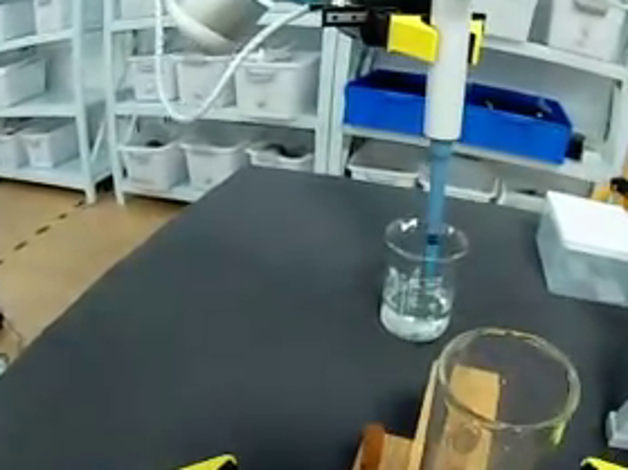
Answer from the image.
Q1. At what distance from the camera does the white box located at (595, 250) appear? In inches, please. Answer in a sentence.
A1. The estimated depth of the white box located at (595, 250) from the camera is 15.7 in.

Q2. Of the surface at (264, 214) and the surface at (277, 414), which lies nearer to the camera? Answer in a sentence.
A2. Between the surface at (277, 414) and the surface at (264, 214), the nearer to the camera turns out to be the surface at (277, 414).

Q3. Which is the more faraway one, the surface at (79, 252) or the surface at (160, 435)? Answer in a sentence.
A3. Seen from the camera, of the surface at (79, 252) and the surface at (160, 435) the further one is the surface at (79, 252).

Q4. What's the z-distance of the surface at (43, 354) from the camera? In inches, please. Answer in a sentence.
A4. In this image, the depth of the surface at (43, 354) is roughly 13.9 in.

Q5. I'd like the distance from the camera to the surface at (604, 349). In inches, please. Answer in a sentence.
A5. From the look of it, the surface at (604, 349) is 14.0 in from the camera.

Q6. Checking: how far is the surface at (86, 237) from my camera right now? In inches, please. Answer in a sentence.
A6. From the look of it, the surface at (86, 237) is 84.4 in from the camera.

